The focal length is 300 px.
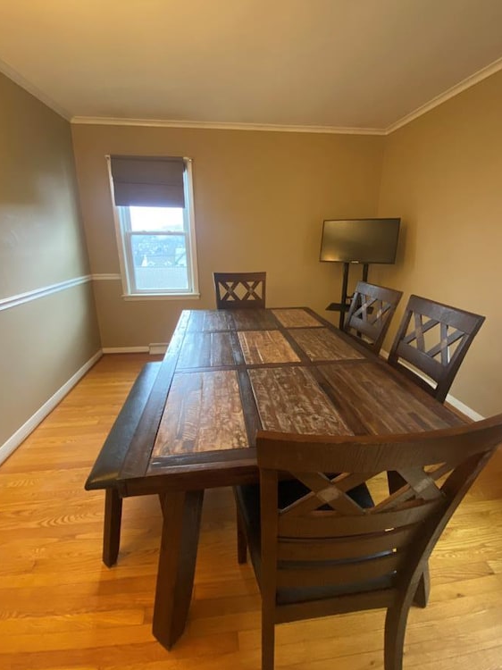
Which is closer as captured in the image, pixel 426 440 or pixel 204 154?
pixel 426 440

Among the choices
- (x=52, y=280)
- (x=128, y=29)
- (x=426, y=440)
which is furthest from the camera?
(x=52, y=280)

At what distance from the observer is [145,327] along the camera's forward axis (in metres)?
3.43

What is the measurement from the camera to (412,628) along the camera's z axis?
109 cm

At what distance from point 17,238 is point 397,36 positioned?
2.66 metres

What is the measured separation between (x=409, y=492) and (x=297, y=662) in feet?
2.70

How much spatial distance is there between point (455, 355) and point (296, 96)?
2360mm

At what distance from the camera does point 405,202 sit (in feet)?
9.30

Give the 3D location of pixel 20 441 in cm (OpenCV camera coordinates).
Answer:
(-151, 70, 201)

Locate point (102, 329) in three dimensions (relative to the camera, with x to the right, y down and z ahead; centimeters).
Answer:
(-167, -7, 338)

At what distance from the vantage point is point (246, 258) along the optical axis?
332 cm

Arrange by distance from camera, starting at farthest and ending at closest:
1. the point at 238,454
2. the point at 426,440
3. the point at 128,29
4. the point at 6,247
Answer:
the point at 6,247
the point at 128,29
the point at 238,454
the point at 426,440

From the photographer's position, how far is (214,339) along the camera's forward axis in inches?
64.3

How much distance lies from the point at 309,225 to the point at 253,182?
76 cm

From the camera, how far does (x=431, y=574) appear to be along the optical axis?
126 cm

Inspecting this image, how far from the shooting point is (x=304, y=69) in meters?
1.96

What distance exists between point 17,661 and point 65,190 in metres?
3.03

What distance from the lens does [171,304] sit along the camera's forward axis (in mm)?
3376

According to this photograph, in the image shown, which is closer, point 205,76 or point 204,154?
point 205,76

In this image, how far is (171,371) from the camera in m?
1.28

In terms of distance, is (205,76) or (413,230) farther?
(413,230)

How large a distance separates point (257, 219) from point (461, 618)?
3170 mm

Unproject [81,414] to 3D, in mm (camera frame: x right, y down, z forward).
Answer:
(-1296, 607, 2334)
